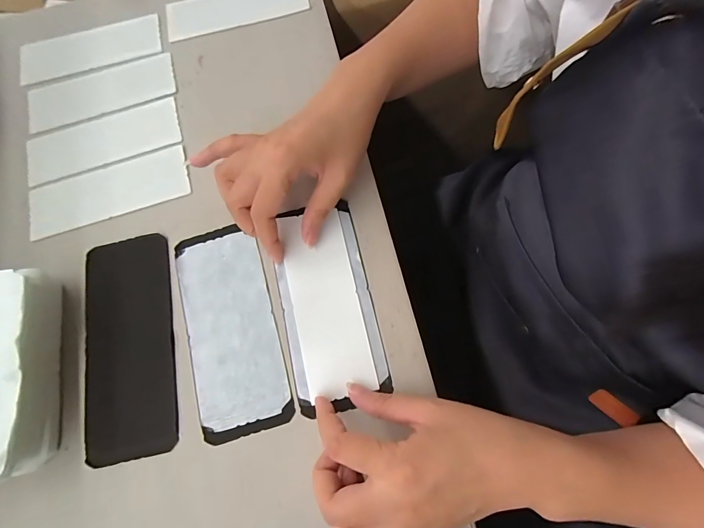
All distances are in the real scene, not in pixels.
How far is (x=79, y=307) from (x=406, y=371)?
0.274 m

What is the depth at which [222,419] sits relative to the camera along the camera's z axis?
0.276 meters

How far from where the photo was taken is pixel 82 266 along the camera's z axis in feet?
1.048

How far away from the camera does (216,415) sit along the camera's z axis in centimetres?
27.7

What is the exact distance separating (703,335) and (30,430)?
0.431 metres

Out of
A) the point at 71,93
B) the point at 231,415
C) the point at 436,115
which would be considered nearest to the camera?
the point at 231,415

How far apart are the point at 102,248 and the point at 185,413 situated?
0.525ft

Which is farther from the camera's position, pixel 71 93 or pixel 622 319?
pixel 71 93

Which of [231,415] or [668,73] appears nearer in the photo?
[668,73]

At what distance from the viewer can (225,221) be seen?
1.039 ft

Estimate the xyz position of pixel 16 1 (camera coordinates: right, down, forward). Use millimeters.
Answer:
(-358, -280, 401)

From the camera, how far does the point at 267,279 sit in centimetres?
30.3

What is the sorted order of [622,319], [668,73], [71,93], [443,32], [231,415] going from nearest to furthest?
[668,73], [622,319], [231,415], [443,32], [71,93]

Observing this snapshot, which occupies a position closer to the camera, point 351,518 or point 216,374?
point 351,518

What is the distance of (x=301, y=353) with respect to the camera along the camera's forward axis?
281 mm

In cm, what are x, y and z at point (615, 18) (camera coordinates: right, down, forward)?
(12.3, -11.5, 16.9)

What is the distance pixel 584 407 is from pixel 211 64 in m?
0.496

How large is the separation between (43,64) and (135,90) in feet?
0.356

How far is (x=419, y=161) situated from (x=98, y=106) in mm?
434

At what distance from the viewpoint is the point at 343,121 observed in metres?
0.260

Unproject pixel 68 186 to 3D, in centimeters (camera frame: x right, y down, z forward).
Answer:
(-25.7, -7.0, 33.9)

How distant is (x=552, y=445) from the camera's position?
0.218 meters

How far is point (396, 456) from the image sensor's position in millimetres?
213
